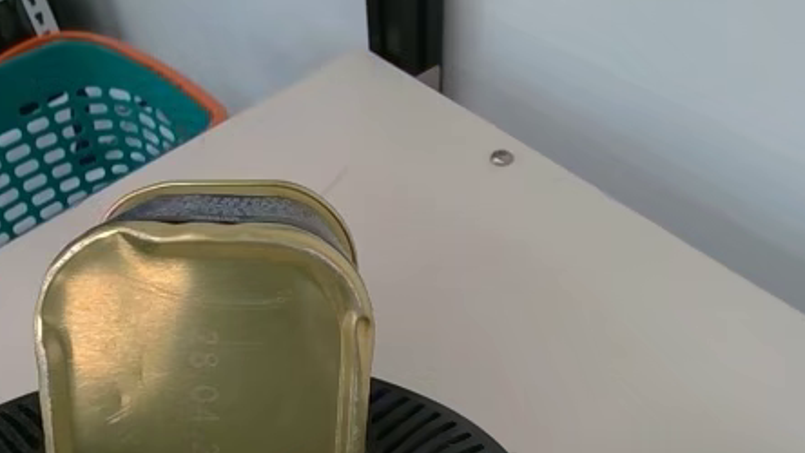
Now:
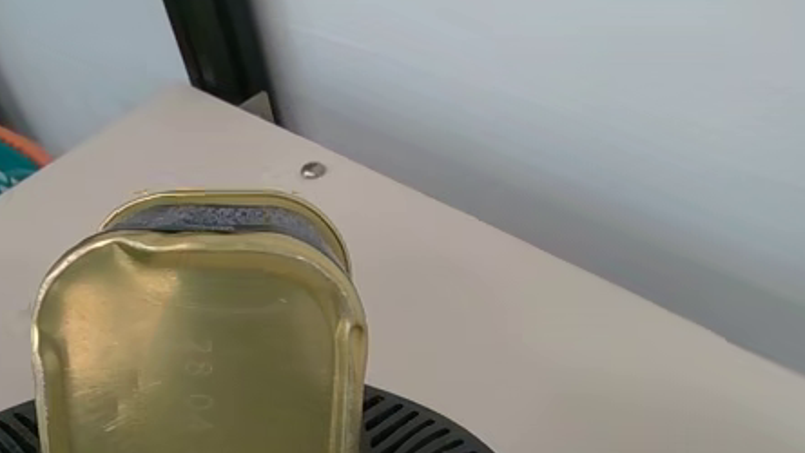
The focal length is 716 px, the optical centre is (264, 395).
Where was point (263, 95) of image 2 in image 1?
[437, 67]
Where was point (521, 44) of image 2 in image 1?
[733, 76]
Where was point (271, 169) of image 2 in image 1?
[458, 149]
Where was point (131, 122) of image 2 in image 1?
[314, 81]
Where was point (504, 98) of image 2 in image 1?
[700, 119]
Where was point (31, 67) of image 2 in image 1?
out of view
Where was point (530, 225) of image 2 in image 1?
[692, 231]
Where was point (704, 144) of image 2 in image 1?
out of view
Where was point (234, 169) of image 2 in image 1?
[423, 144]
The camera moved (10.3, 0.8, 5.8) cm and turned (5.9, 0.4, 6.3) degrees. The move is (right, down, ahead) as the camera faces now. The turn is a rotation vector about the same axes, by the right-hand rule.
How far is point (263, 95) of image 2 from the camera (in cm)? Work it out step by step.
In image 1: (437, 67)
Lens distortion: small
Without the rotation = (437, 67) rotated by (-5.9, -0.4, -6.3) degrees = (393, 137)
Shift in x = 393 - 263 = 130 px
Pixels from centre = 393 - 264 = 129 px
Depth = (focal length * move right - pixels from centre * move ahead) / shift = (716 * 10.3 - 129 * 5.8) / 130 = (7374.8 - 748.2) / 130 = 6626.6 / 130 = 51.0 cm
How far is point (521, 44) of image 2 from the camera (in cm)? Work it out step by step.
In image 1: (733, 76)
Lens distortion: small
Without the rotation = (733, 76) rotated by (-5.9, -0.4, -6.3) degrees = (674, 116)
Shift in x = 674 - 521 = 153 px
Pixels from centre = 674 - 264 = 410 px
Depth = (focal length * move right - pixels from centre * move ahead) / shift = (716 * 10.3 - 410 * 5.8) / 153 = (7374.8 - 2378) / 153 = 4996.8 / 153 = 32.7 cm
